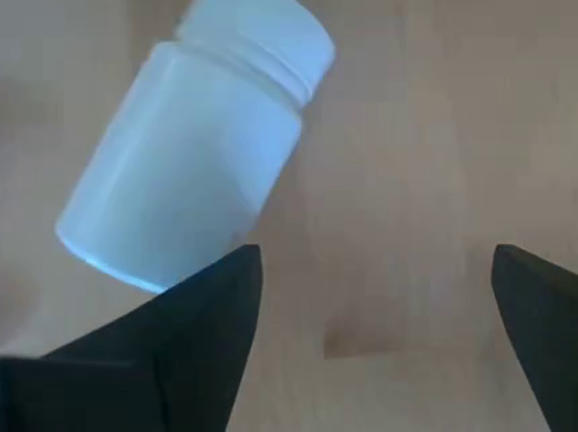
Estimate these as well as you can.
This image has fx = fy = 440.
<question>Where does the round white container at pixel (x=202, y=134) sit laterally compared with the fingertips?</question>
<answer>0.040 m to the left</answer>
